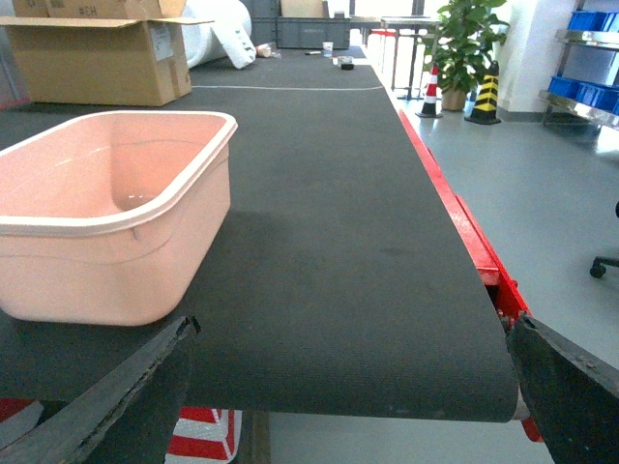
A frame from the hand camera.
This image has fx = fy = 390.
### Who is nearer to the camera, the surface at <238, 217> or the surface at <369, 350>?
The surface at <369, 350>.

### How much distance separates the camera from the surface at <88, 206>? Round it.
I'd estimate 56 centimetres.

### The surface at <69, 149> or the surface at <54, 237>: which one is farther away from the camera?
The surface at <69, 149>.

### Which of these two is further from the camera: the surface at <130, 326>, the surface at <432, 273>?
The surface at <432, 273> sits farther back.

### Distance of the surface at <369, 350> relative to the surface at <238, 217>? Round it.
My estimate is 32 centimetres.

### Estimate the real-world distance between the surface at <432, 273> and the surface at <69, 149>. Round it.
I get 51 centimetres.

